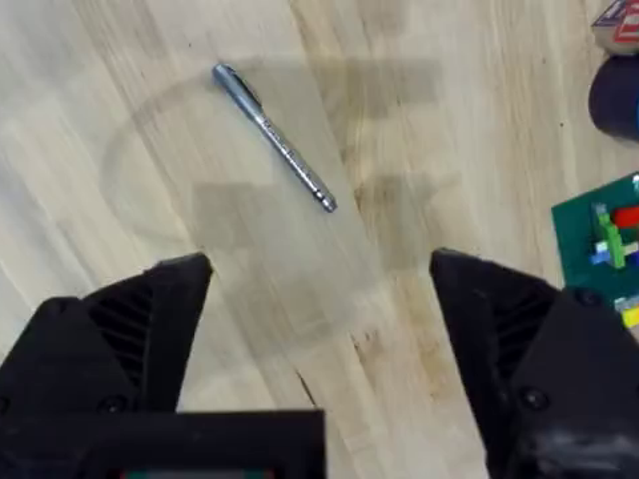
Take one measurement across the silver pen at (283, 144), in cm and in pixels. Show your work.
Physical size ~ 14.0 cm
Edges: (216, 65), (336, 206)
Apparent size = sqrt((336 - 216)**2 + (206 - 65)**2) = 185 px
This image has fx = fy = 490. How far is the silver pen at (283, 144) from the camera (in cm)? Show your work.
Distance = focal length * physical size / apparent size = 490 * 14.0 / 185 = 37.1 cm
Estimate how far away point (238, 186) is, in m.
0.39
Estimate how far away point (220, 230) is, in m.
0.40
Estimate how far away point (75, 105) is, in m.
0.35
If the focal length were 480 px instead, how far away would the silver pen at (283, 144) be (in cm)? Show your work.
Distance = focal length * physical size / apparent size = 480 * 14.0 / 185 = 36.3 cm
